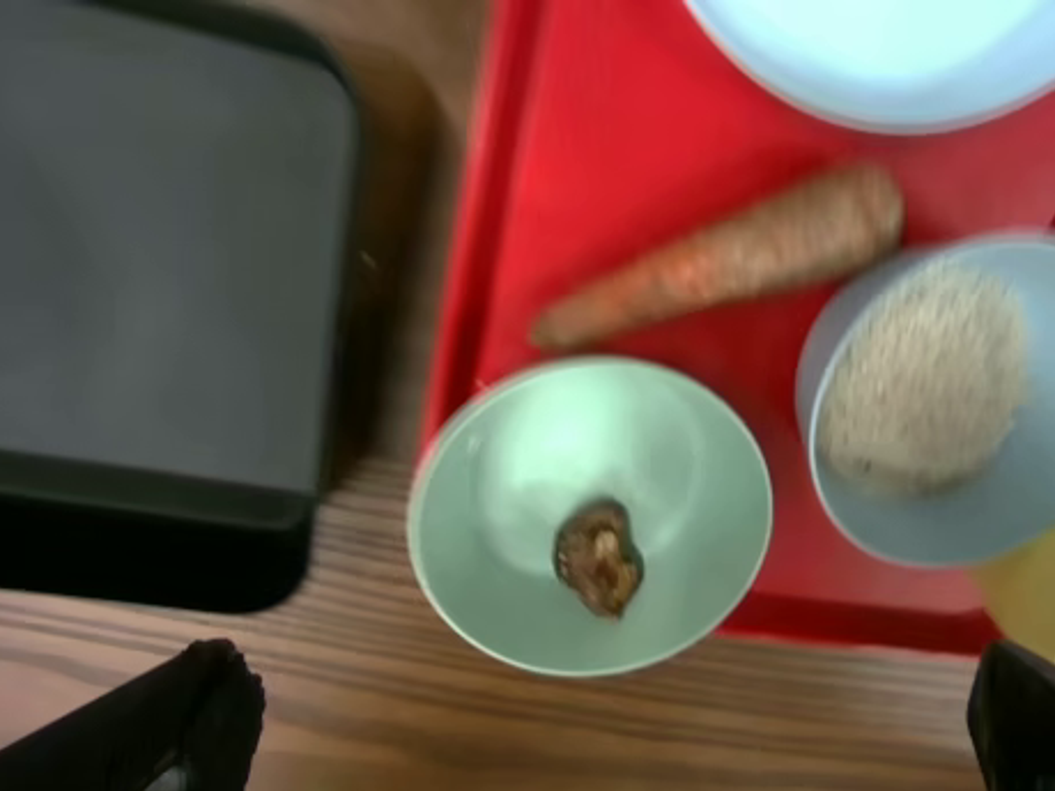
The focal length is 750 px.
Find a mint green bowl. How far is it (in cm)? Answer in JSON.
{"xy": [601, 426], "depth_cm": 27.4}
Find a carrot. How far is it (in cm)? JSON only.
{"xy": [810, 233], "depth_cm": 23.1}
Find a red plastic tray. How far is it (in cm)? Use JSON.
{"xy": [630, 139], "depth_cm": 24.3}
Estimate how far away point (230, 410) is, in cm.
25.9
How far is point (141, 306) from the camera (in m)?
0.242
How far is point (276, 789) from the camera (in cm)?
33.2
